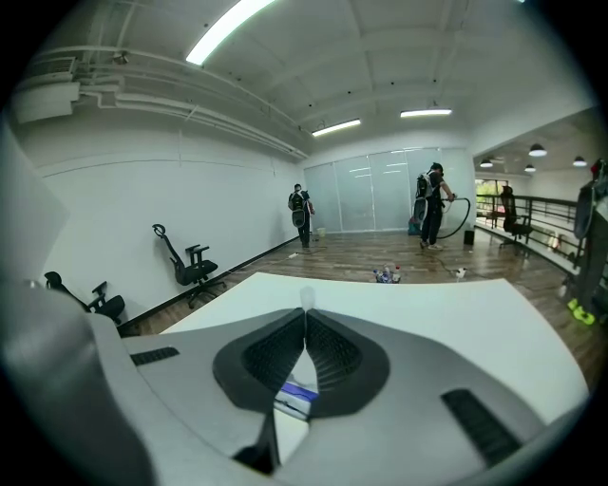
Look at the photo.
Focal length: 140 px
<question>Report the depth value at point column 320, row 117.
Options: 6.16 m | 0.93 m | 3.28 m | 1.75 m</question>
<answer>3.28 m</answer>
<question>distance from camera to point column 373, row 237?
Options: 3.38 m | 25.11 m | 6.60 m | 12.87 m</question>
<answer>3.38 m</answer>
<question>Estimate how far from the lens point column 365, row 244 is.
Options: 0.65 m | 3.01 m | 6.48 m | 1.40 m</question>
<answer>3.01 m</answer>
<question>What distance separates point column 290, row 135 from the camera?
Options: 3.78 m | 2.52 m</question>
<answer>3.78 m</answer>
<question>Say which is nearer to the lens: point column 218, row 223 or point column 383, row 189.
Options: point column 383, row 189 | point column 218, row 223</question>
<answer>point column 218, row 223</answer>
